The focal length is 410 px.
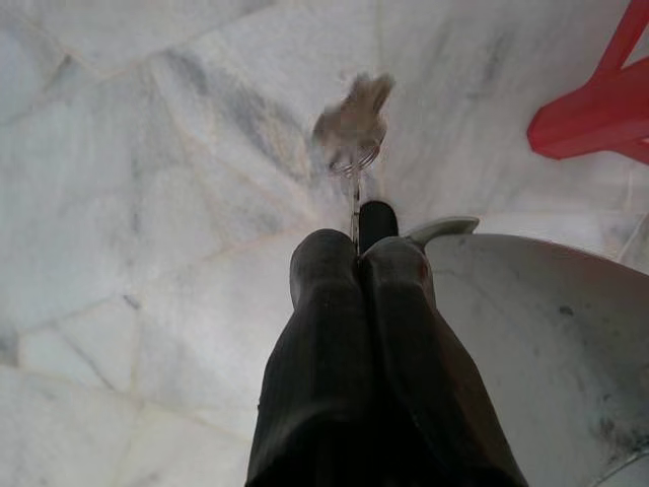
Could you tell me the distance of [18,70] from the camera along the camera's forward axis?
627 mm

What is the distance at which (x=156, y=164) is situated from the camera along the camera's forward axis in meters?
0.629

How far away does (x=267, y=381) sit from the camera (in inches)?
2.60

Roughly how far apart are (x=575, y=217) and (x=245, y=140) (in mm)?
502

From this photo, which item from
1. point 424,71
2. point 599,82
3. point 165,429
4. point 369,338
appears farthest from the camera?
point 165,429

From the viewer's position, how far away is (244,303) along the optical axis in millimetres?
641

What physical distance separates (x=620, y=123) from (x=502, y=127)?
0.175 metres

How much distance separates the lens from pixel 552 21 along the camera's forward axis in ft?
1.893

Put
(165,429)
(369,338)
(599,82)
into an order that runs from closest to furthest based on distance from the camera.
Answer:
(369,338)
(599,82)
(165,429)

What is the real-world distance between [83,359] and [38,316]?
0.341 ft

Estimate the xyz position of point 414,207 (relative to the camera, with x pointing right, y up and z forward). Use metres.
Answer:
(0.128, 0.051, 0.612)

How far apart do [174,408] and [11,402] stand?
0.290 metres

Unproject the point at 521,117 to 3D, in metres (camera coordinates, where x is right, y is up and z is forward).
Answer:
(0.281, 0.181, 0.592)

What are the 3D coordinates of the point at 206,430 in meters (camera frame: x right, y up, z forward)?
(-0.199, -0.310, 0.673)

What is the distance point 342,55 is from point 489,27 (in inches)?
8.36

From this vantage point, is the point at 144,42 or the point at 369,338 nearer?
the point at 369,338

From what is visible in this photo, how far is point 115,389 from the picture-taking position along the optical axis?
0.677 meters

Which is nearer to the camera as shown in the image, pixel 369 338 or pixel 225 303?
pixel 369 338

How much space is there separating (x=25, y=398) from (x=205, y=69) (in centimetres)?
62.4

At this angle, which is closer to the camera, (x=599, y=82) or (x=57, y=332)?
(x=599, y=82)

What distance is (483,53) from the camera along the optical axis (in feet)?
1.923

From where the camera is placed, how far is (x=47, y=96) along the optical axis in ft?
2.069

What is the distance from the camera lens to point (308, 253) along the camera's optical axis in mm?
93
